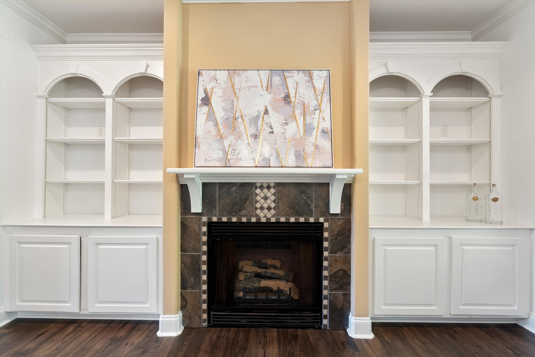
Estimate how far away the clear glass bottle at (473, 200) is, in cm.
264.5
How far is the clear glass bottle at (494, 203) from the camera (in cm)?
251.6
